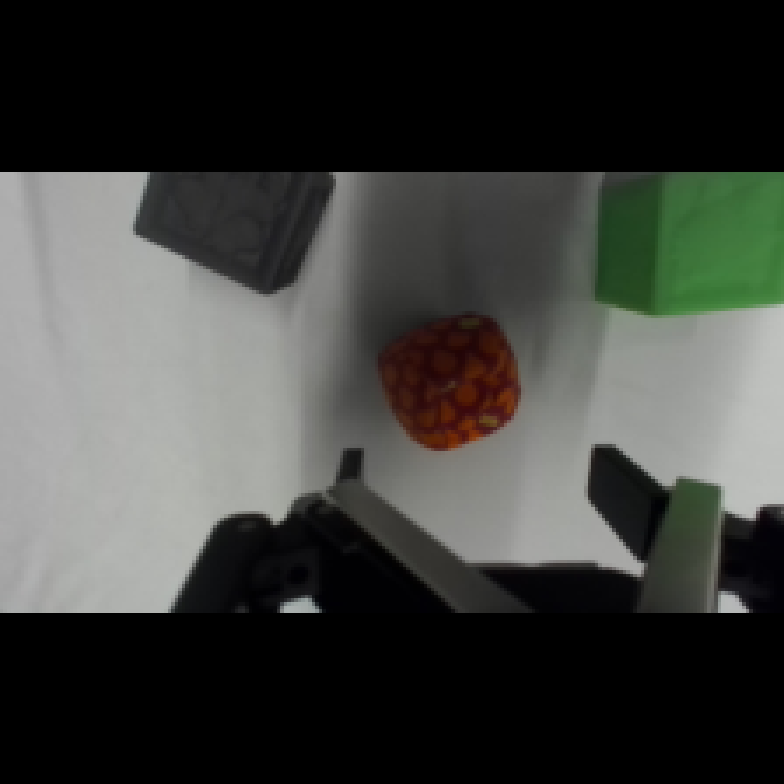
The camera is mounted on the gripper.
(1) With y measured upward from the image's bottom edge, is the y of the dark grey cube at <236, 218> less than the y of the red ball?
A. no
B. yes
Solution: A. no
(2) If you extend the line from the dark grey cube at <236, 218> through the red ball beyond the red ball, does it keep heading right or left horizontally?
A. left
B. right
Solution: B. right
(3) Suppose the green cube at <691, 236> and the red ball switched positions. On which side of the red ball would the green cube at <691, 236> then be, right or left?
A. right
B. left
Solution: B. left
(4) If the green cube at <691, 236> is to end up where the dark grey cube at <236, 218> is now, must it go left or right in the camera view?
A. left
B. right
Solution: A. left
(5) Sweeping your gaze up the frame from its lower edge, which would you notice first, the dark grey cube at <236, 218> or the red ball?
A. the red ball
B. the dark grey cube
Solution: A. the red ball
